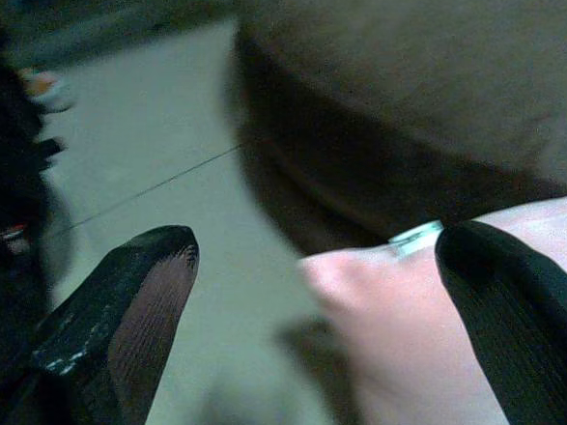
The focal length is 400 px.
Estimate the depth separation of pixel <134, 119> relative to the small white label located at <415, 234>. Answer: Compared with the small white label located at <415, 234>, pixel <134, 119> is farther from the lens by 58.6 centimetres.
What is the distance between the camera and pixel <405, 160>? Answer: Along the camera's viewing axis, pixel <405, 160> is 33.8 centimetres out.
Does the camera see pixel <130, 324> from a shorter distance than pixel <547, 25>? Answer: yep
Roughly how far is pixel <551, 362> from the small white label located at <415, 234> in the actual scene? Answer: Straight-line distance, pixel <551, 362> to the small white label located at <415, 234>: 21.3 centimetres.
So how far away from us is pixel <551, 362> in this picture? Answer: Relative to the camera, pixel <551, 362> sits at a depth of 6.2 centimetres.
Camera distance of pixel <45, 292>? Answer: Along the camera's viewing axis, pixel <45, 292> is 58.3 centimetres out.
